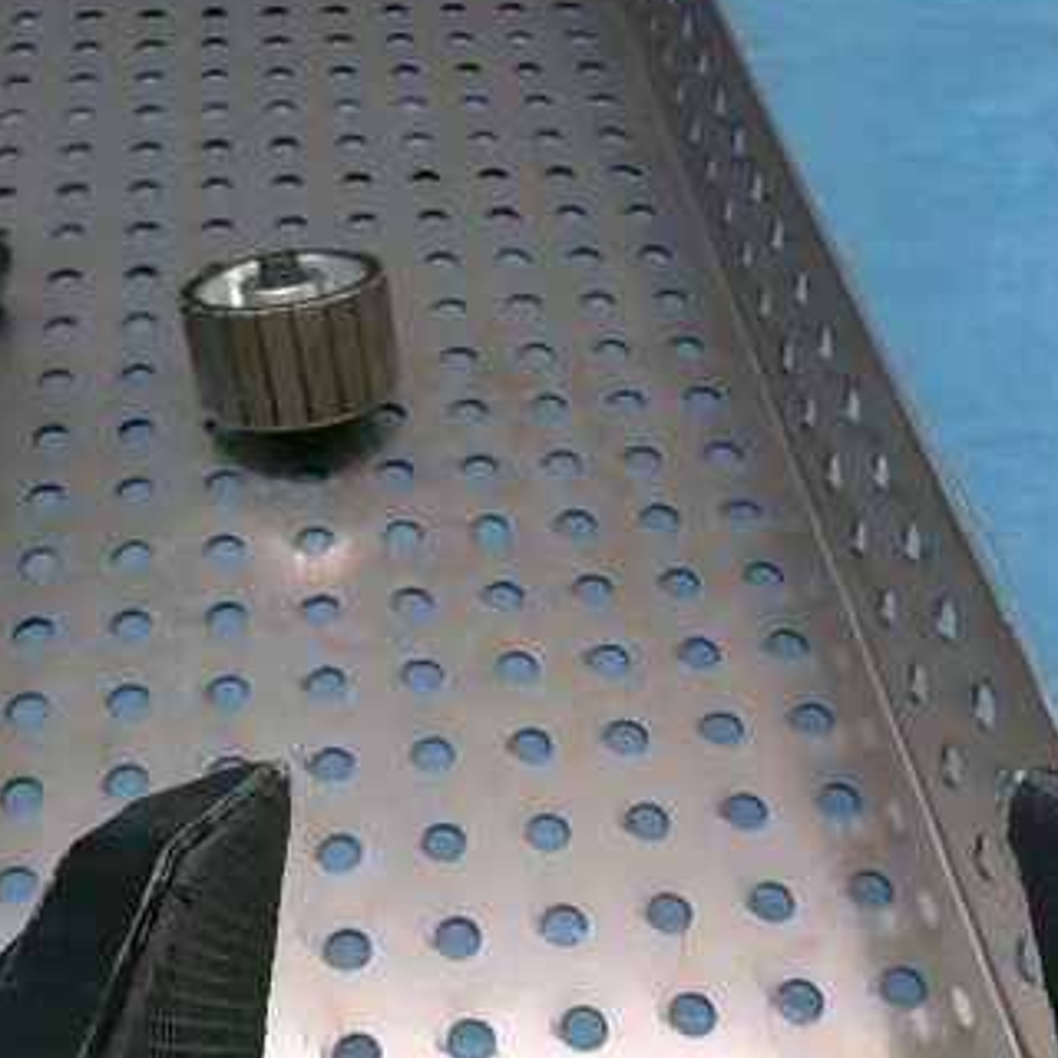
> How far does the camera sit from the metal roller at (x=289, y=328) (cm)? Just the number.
20.0
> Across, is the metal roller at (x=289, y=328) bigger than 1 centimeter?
Yes
